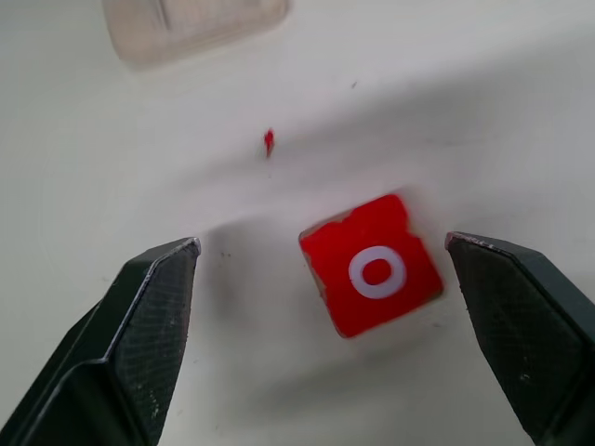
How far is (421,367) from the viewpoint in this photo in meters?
0.091

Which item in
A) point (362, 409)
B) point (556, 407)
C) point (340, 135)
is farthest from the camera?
point (340, 135)

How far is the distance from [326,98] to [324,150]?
0.059 ft

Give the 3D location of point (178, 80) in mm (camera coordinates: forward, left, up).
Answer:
(121, 38, 47)

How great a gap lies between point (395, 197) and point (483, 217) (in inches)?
0.98

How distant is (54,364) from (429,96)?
11.6 centimetres

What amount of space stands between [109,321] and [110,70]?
9.8cm

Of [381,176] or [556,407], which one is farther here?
[381,176]

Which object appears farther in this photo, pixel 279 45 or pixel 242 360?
pixel 279 45

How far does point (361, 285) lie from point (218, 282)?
4.0 cm

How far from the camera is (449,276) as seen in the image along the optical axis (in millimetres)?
99

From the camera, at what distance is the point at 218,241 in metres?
0.109

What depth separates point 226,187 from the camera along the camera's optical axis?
11.3 centimetres

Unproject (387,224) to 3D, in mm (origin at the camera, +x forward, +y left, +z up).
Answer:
(103, -26, -1)

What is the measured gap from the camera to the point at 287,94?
11.9 cm

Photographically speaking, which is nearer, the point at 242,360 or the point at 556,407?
the point at 556,407

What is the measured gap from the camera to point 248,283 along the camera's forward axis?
104mm

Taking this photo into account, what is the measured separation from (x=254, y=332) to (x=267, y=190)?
0.042 m

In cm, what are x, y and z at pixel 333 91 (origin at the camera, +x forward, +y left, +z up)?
(11.8, -1.3, 4.2)

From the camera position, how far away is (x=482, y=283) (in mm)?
82

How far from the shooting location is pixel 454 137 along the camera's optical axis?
0.110 metres

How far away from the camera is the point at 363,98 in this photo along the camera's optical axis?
0.381 feet

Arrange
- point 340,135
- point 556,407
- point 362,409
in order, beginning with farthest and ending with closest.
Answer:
point 340,135 → point 362,409 → point 556,407
